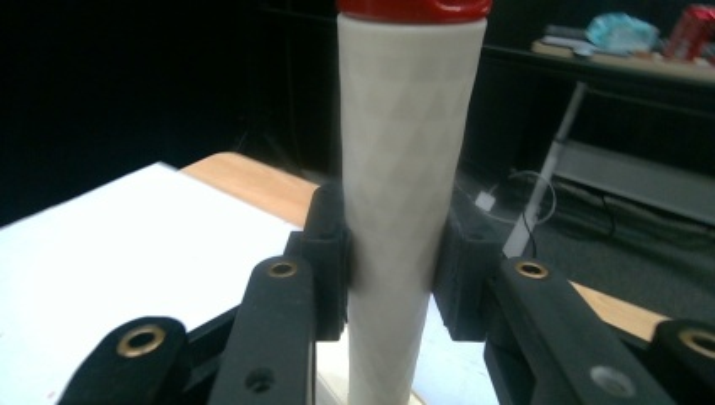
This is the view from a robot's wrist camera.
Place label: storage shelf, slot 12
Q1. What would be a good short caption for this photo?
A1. Robot gripper grasping an object over a table

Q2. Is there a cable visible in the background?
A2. Yes, there is.

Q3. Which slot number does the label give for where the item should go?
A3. The label says it should go in slot 12.

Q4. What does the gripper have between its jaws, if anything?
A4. It is holding a pale, tapered cylindrical object with a faint geometric pattern.

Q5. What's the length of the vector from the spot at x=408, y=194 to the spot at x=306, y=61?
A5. 1.36 meters

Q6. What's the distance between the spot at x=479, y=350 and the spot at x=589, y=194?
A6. 1.88 meters

